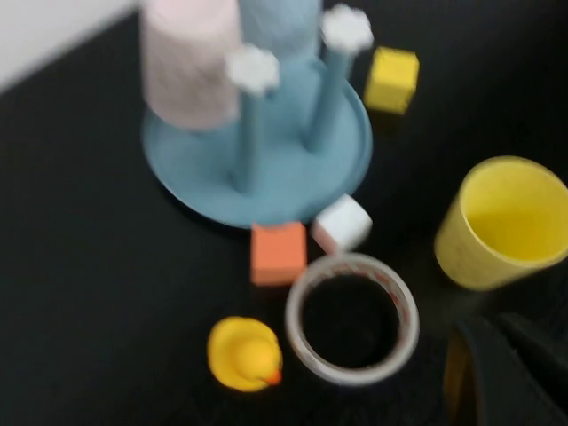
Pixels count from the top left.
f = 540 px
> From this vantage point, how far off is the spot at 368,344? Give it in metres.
0.438
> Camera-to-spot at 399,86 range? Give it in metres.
0.546
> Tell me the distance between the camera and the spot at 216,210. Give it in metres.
0.492
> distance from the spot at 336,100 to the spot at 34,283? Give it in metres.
0.297
